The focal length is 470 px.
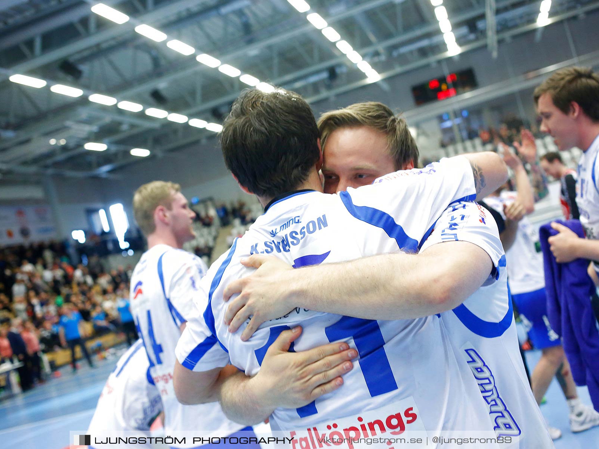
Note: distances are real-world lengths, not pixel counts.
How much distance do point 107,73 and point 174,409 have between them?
14358 millimetres

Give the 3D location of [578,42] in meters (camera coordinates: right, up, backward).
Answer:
(6.08, 3.98, -10.41)

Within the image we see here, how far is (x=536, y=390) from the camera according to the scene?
3669 mm

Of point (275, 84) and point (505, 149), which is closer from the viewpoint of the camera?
point (505, 149)

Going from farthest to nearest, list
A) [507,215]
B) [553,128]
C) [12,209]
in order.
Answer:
[12,209], [553,128], [507,215]

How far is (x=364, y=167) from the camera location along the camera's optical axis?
162cm

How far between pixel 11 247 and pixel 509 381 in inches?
828

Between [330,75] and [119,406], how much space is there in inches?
557

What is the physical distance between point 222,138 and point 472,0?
577 inches

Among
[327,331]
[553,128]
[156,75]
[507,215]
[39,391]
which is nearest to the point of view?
[327,331]

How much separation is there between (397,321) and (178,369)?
669 mm

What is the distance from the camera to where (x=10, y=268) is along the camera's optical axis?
17367 mm

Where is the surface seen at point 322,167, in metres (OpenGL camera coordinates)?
(0.08, 0.20, -1.67)

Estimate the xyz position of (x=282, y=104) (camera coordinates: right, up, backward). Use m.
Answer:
(-0.05, 0.33, -1.29)

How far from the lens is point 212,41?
13.0m

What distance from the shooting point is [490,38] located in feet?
43.8

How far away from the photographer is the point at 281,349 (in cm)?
119

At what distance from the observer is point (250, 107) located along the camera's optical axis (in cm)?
132

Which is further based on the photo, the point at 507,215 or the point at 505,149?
the point at 505,149

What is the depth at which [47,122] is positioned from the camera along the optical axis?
14112 mm

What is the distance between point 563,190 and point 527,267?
1.03 metres

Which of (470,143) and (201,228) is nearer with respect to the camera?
(470,143)

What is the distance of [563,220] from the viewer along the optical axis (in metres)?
2.45
